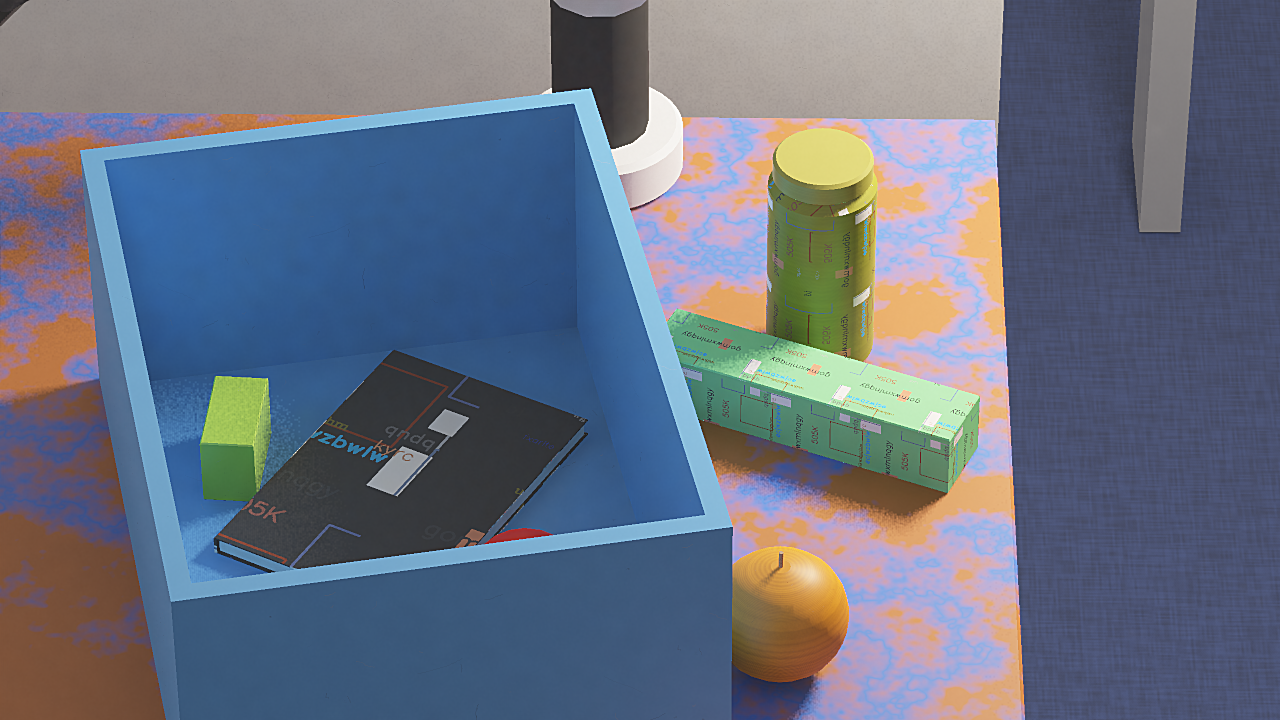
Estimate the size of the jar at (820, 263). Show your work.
Actual span ≈ 13.2 cm
Edges: (818, 348), (824, 128)
Span in the image = √((824 − 818)² + (348 − 128)²) = 220 px
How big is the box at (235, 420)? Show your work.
Actual span ≈ 7.4 cm
Edges: (232, 500), (238, 377)
Span in the image = √((238 − 232)² + (500 − 377)²) = 123 px
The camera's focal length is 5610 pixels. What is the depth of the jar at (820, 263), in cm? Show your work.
Distance = focal length × actual span ÷ span in the image = 5610 × 13.2 ÷ 220 = 336.6 cm
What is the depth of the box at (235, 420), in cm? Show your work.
Distance = focal length × actual span ÷ span in the image = 5610 × 7.4 ÷ 123 = 337.5 cm
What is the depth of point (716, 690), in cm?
304.7
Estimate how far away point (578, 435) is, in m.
3.29
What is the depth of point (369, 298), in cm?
332.9
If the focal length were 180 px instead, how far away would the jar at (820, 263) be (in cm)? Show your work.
Distance = focal length × actual span ÷ span in the image = 180 × 13.2 ÷ 220 = 10.8 cm
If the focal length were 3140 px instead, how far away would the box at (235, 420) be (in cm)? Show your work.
Distance = focal length × actual span ÷ span in the image = 3140 × 7.4 ÷ 123 = 188.9 cm
